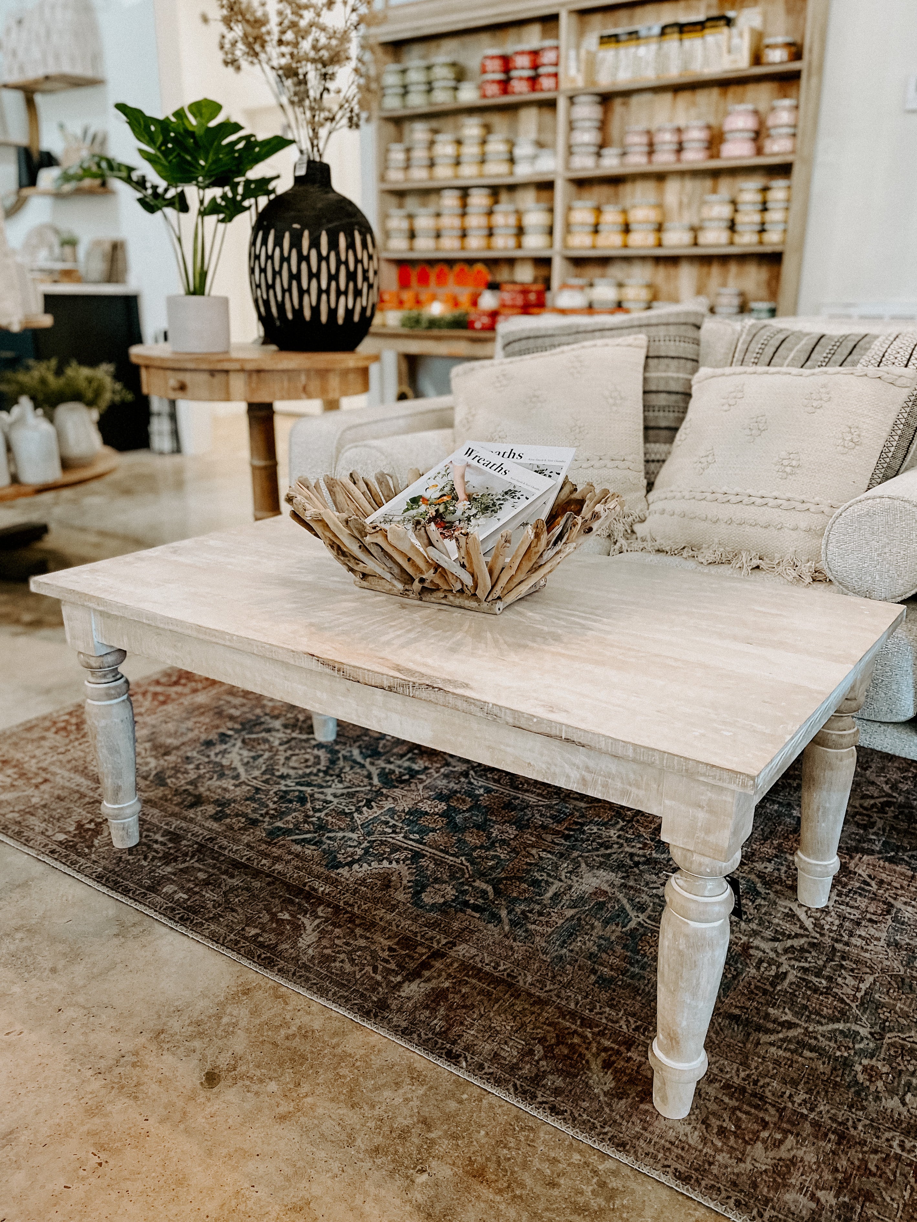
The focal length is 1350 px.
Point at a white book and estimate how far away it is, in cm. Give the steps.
Position in the image: (482, 490)
Edge pixels: (367, 520), (555, 483)
Apparent span = √((555 − 367)² + (520 − 483)²) = 192 px
Real span ≈ 28.9 cm
Depth = focal length × real span ÷ apparent span = 1350 × 28.9 ÷ 192 = 203.2 cm
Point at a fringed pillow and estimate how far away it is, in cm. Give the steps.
Position in the image: (564, 408)
Edge pixels: (454, 379), (642, 430)
Apparent span = √((642 − 454)² + (430 − 379)²) = 195 px
Real span ≈ 40.1 cm
Depth = focal length × real span ÷ apparent span = 1350 × 40.1 ÷ 195 = 277.6 cm
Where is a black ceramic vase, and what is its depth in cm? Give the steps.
Position in the image: (314, 266)
Edge pixels: (310, 161), (319, 350)
Apparent span = √((319 − 310)² + (350 − 161)²) = 189 px
Real span ≈ 41.9 cm
Depth = focal length × real span ÷ apparent span = 1350 × 41.9 ÷ 189 = 299.3 cm
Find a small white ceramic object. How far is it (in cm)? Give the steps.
Position in the image: (33, 445)
Edge pixels: (21, 395), (43, 483)
Apparent span = √((43 − 21)² + (483 − 395)²) = 91 px
Real span ≈ 22.2 cm
Depth = focal length × real span ÷ apparent span = 1350 × 22.2 ÷ 91 = 329.3 cm
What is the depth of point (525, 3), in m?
4.174
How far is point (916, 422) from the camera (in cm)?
248.3
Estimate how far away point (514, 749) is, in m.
1.760
